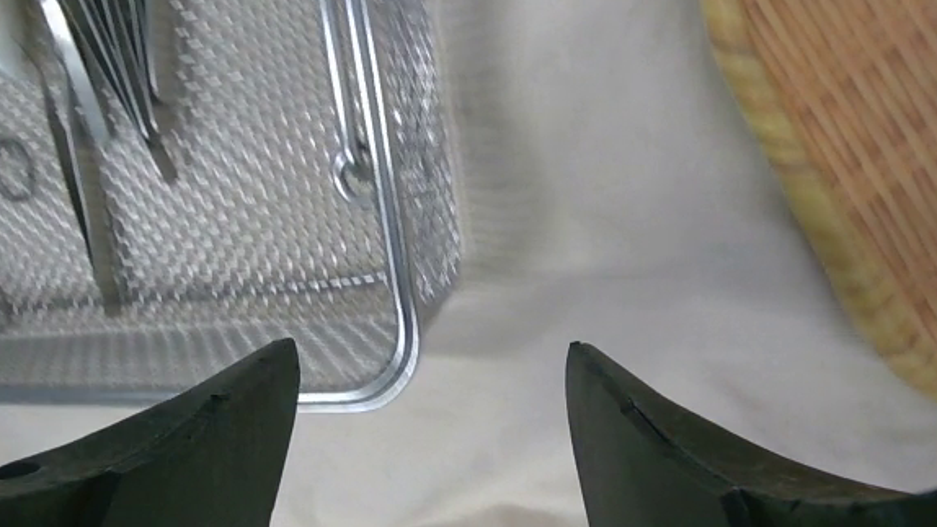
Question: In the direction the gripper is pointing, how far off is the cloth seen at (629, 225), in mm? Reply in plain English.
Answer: The along-axis distance from the fingertips to the cloth seen at (629, 225) works out to 69 millimeters.

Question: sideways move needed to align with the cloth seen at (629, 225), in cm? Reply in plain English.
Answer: Laterally, the cloth seen at (629, 225) lies away from the gripper tips by 6.3 centimeters to the right.

